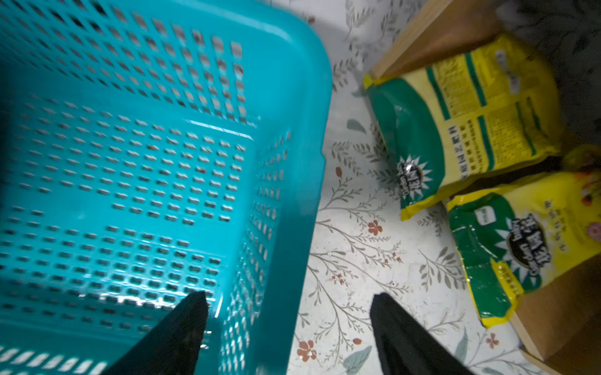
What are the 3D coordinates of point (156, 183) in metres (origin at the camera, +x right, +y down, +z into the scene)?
(-0.120, -0.001, 0.185)

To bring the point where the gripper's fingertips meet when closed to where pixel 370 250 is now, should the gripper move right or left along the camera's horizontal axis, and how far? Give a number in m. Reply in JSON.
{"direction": "right", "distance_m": 0.077}

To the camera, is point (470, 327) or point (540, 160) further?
point (470, 327)

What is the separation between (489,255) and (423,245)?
0.169ft

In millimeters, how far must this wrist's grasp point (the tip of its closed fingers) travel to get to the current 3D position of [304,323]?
125

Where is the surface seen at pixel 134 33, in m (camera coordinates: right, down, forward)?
(-0.094, -0.084, 0.125)

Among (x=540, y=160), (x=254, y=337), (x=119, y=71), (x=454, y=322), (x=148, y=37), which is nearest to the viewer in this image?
(x=254, y=337)

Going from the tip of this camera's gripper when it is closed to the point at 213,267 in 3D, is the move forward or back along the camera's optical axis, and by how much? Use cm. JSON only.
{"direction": "forward", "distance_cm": 9.1}

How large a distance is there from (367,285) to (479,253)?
9.6 centimetres

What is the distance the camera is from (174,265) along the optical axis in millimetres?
185

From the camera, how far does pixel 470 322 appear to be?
0.217 meters

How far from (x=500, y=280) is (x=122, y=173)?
328 mm

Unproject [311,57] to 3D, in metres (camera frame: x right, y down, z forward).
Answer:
(0.009, -0.057, 0.101)

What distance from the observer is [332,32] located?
21.5 cm

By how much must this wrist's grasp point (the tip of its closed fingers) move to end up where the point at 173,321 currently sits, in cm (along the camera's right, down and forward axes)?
(-4.1, -0.7, -2.3)

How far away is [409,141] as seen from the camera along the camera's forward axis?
0.181m

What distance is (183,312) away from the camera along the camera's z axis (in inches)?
3.00

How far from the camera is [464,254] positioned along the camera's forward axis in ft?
0.597

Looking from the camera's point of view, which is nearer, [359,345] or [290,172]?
[290,172]

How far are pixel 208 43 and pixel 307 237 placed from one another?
0.113 metres

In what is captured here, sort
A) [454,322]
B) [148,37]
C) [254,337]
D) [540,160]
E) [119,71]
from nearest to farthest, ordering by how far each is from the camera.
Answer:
[254,337], [148,37], [119,71], [540,160], [454,322]

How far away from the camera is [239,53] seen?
121 millimetres

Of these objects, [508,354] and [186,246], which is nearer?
[186,246]

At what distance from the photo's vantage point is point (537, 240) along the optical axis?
6.79 inches

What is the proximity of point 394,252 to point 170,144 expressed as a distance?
235 millimetres

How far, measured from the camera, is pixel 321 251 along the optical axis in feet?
0.666

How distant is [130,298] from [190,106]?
16.1 centimetres
